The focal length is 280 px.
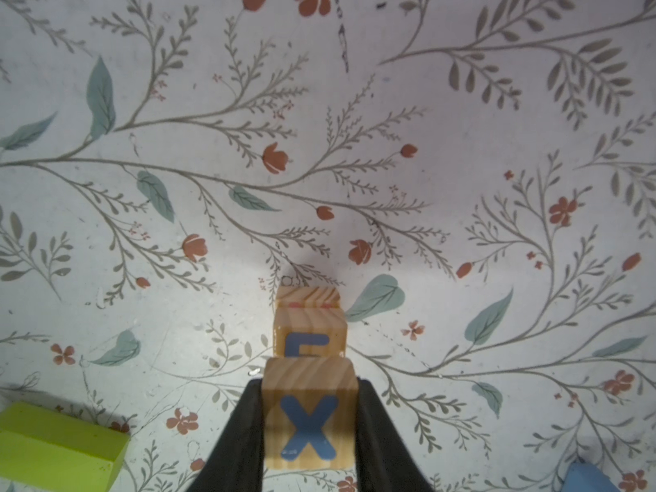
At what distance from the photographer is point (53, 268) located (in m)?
0.12

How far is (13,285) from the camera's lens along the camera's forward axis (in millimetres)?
120

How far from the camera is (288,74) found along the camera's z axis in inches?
4.32

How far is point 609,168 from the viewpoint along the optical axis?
0.13m

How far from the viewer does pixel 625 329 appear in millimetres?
158

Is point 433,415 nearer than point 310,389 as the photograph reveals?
No

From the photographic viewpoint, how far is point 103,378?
0.14 metres

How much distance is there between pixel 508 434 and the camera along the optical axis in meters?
0.17

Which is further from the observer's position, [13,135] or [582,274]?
[582,274]

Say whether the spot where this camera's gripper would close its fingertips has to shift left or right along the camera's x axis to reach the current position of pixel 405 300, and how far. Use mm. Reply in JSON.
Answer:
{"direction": "right", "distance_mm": 46}

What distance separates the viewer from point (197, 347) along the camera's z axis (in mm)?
137

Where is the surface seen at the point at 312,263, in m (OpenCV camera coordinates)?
(-0.008, 0.008, 0.131)

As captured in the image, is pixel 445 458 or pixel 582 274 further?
pixel 445 458

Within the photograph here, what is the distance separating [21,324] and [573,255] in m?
0.27

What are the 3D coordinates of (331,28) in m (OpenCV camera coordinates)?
(0.001, -0.080, 0.107)

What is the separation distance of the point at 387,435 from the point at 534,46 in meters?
0.15

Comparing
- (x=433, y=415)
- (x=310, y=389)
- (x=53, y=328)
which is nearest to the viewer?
(x=310, y=389)

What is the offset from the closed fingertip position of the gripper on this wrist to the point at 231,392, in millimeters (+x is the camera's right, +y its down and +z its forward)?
(-44, 25, 50)

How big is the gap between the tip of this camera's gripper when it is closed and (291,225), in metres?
0.07

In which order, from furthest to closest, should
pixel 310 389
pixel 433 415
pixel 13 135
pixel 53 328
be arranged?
pixel 433 415
pixel 53 328
pixel 13 135
pixel 310 389

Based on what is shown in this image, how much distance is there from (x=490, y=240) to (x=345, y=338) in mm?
84

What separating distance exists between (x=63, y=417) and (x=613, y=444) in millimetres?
314

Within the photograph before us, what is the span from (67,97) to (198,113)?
2.05 inches

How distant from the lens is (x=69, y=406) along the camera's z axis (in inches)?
5.49

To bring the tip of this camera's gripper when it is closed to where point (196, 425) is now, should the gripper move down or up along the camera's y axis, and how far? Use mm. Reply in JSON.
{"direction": "down", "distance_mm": 44}

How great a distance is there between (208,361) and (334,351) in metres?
0.07

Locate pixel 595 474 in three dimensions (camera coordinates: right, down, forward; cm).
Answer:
(15.6, 12.6, 17.6)
